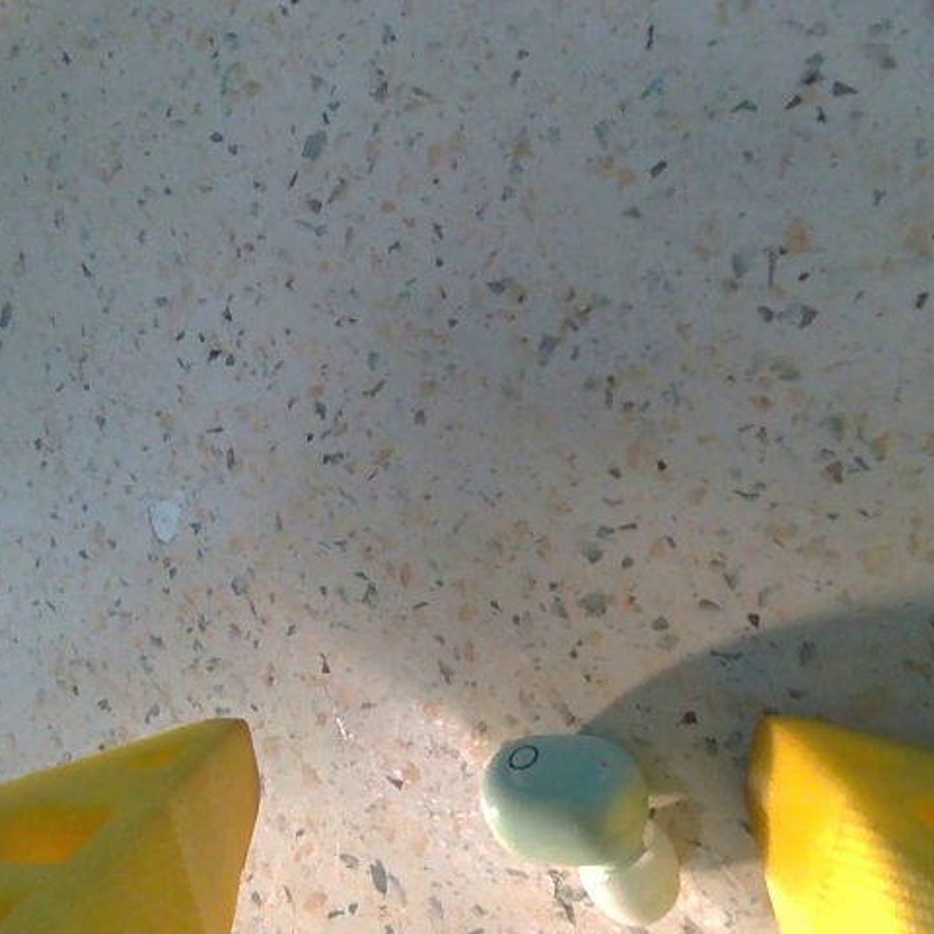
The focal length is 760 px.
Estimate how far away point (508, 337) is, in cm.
10.9
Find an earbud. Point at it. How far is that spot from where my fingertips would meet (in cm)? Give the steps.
Where the fingertips would meet: pixel (500, 757), depth ≈ 9.3 cm
Earbud: pixel (561, 792), depth ≈ 9.3 cm
Forward = object depth − fingertip depth = 9.3 − 9.3 = 0.0 cm
Right of the fingertips ≈ 0.7 cm
Down from the fingertips ≈ 0.4 cm
Distance = √(forward² + right² + down²) = √(0.0² + 0.7² + 0.4²) = 0.8 cm
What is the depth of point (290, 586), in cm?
12.7
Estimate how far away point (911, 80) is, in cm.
8.6
